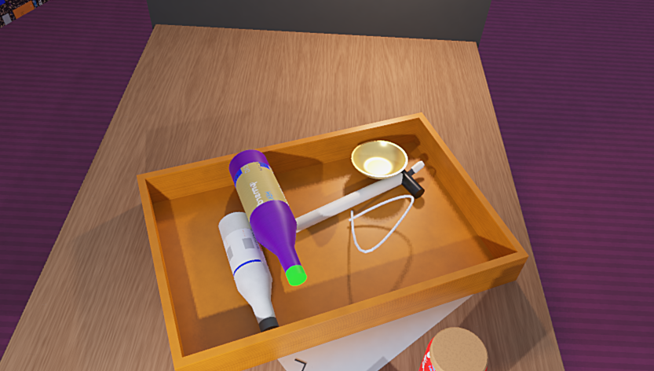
Tell me the distance from the viewpoint to the bottle at (x=249, y=267). I need it in m. Use a full sentence.
The bottle at (x=249, y=267) lies at roughly 0.913 meters from the camera.
what depth is point (x=403, y=292) at
I need it in m. Use a full sentence.
Point (x=403, y=292) is at a depth of 0.878 meters.
Estimate the extra distance from the camera to point (x=440, y=225) compared with point (x=220, y=314). I need it in m. Use a full sentence.
Subtracting the depth of point (x=220, y=314) from that of point (x=440, y=225) gives 0.148 meters.
Need depth of the hammer at (x=359, y=198) from the camera. I need it in m. Use a full sentence.
The camera sees the hammer at (x=359, y=198) at a depth of 1.080 meters.
If you measured straight from the bottle at (x=249, y=267) to the hammer at (x=359, y=198) with a ruler, what would you get? I need it in m. Use a full sentence.
A straight line from the bottle at (x=249, y=267) to the hammer at (x=359, y=198) would be 0.279 meters long.
What is the distance between the camera and point (x=312, y=72)? I need it in m. Use a full sentence.
Relative to the camera, point (x=312, y=72) sits at a depth of 1.396 meters.
what's the real distance point (x=316, y=277) to point (x=403, y=292)
I need it in m. Use a full sentence.
The actual distance between point (x=316, y=277) and point (x=403, y=292) is close to 0.173 meters.
Depth reading at point (x=617, y=211)? I need it in m. Use a full sentence.
In this image, the depth of point (x=617, y=211) is roughly 2.103 meters.
